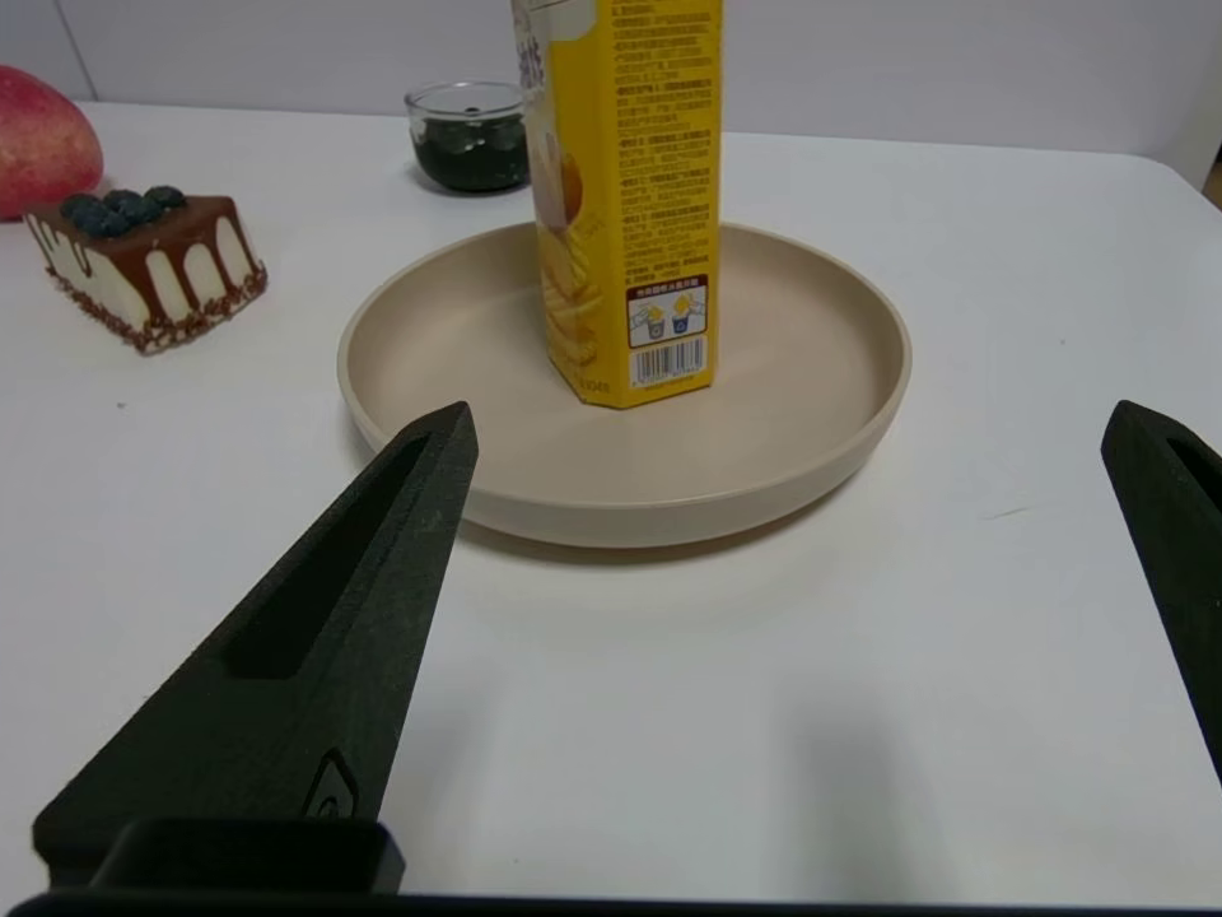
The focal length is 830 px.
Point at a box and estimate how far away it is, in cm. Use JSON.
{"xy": [628, 217], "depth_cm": 27.9}
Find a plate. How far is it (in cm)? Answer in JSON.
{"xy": [787, 419], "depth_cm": 32.7}
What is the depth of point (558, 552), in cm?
27.4
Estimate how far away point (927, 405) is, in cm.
35.3
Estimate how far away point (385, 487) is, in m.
0.106
